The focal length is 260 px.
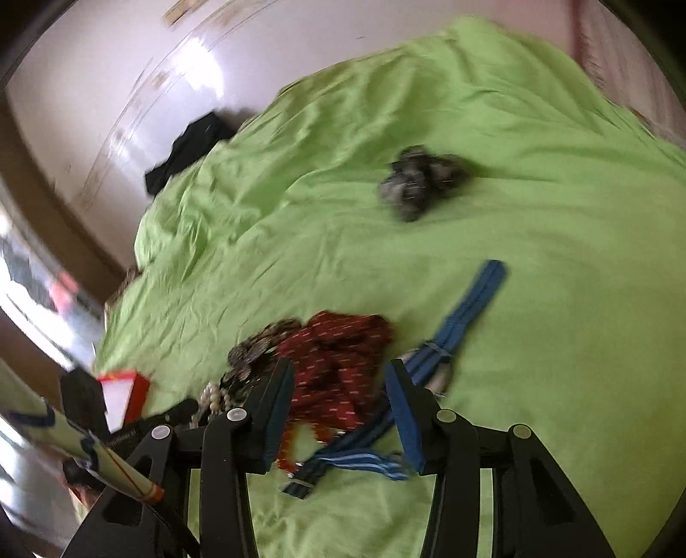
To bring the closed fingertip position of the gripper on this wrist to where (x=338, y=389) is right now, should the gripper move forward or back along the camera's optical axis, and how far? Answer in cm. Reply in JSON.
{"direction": "forward", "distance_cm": 2.5}

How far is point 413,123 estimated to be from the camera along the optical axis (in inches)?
11.91

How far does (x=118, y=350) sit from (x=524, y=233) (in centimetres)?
78.7

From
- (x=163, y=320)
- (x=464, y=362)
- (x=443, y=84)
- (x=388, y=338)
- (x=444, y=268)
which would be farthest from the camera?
(x=163, y=320)

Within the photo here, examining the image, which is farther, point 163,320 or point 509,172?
point 163,320

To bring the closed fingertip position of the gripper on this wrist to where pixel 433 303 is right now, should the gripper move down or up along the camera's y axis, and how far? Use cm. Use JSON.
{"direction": "up", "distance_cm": 3.1}

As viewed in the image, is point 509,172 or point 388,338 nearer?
point 388,338

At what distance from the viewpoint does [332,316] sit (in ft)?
0.629

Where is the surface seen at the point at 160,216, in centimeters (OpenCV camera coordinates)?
(-44.3, -19.8, 52.2)

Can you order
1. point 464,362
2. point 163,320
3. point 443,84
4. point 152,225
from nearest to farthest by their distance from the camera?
point 464,362
point 443,84
point 163,320
point 152,225

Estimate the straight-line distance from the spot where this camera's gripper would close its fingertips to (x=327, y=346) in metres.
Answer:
0.044

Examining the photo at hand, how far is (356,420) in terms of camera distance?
142mm

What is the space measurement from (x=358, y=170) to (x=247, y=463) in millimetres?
367

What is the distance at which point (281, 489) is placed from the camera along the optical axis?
0.149 meters

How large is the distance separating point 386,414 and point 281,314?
151 millimetres

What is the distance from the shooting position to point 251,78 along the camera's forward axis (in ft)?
1.629

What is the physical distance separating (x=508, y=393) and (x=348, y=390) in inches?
3.86

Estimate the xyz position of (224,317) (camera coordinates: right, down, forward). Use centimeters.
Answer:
(-14.6, 2.7, 31.3)

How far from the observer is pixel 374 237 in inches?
10.86

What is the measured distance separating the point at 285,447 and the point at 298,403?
0.055 metres

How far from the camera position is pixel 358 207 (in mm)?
329

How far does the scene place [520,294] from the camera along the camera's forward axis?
0.154 metres

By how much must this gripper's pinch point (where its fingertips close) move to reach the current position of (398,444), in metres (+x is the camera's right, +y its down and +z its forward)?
(0.035, 0.053, 0.011)

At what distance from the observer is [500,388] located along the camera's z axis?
12.8 centimetres

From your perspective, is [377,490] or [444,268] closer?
[377,490]

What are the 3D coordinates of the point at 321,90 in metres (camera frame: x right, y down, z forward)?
(-0.028, -0.339, 0.336)

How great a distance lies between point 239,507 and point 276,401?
4.5 cm
